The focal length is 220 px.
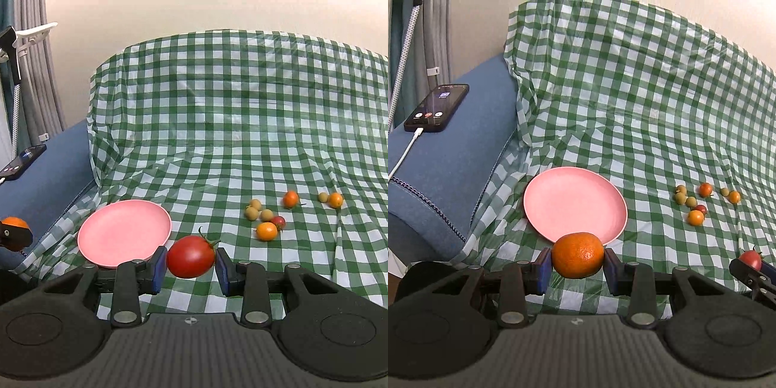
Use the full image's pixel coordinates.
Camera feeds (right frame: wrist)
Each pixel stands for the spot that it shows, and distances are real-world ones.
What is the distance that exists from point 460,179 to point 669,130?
2.171ft

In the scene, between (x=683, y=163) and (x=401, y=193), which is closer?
(x=401, y=193)

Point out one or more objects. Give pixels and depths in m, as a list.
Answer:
- phone (437, 107): 0.291 m
- small fruits (705, 189): 0.535 m
- blue cushion (436, 179): 0.241 m
- pink plate (573, 206): 0.433 m

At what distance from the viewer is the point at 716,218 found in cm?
50.0

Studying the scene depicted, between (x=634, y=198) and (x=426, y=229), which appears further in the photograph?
(x=634, y=198)

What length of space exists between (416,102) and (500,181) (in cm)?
62.0

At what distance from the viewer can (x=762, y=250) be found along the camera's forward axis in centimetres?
45.1

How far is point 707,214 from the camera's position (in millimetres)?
505

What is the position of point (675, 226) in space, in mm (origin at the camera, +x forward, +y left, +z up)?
(455, -206, -71)

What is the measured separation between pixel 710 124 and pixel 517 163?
2.291ft

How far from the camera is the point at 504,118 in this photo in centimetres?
42.8

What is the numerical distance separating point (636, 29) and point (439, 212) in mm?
740

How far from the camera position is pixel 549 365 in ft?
0.13

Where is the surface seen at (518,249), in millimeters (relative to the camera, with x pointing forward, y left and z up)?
(341, 102, -90)

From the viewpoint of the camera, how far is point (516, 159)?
1.533ft

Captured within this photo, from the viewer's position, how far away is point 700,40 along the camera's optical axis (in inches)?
22.06

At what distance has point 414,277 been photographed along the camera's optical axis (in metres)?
0.21

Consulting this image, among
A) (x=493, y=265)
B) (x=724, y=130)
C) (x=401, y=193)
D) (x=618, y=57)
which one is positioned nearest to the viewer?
(x=401, y=193)
